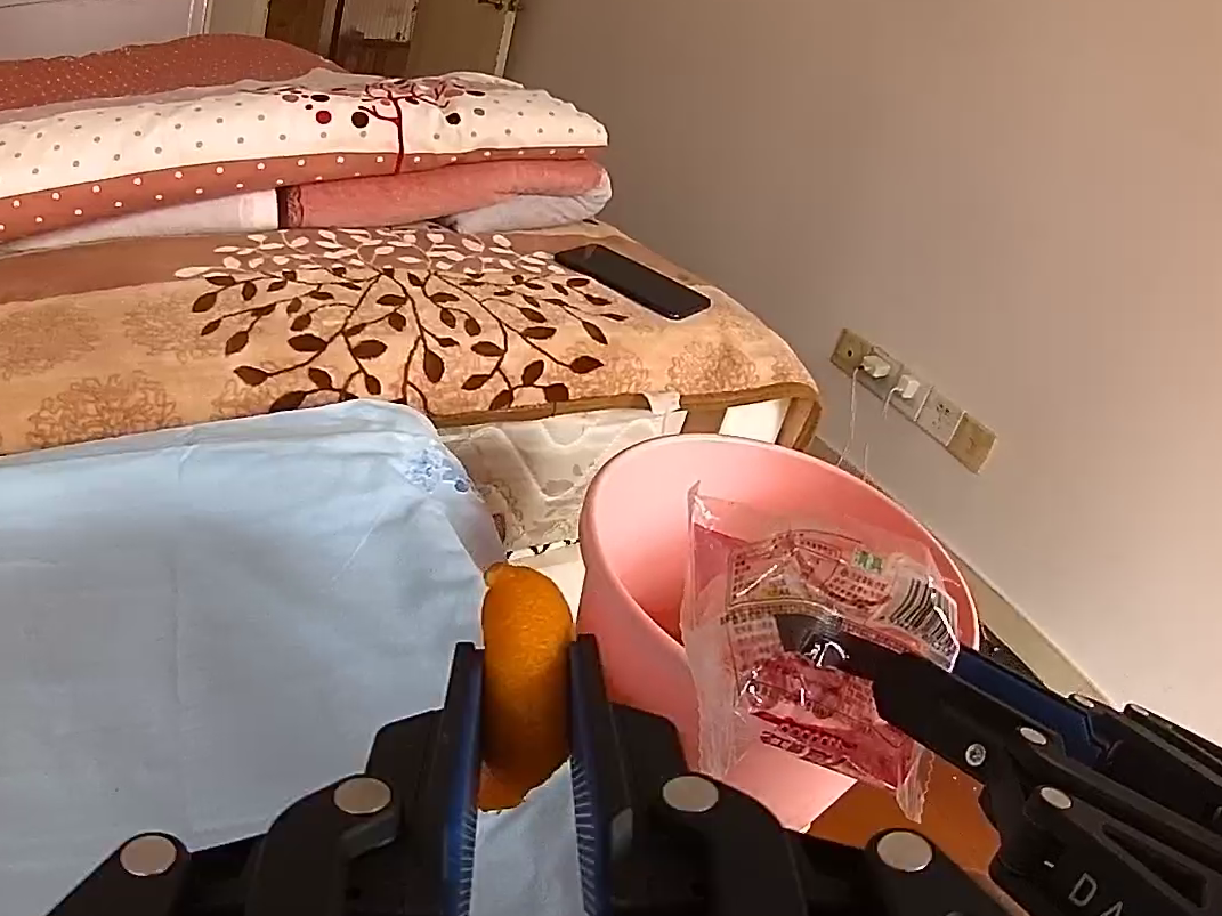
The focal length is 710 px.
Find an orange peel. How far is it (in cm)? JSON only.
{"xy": [524, 663], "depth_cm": 10.9}
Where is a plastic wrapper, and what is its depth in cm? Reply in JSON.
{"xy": [817, 641], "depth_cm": 15.4}
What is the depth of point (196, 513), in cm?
32.6
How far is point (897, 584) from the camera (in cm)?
15.7
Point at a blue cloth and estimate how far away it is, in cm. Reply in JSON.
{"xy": [64, 641], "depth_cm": 24.7}
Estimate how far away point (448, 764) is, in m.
0.083
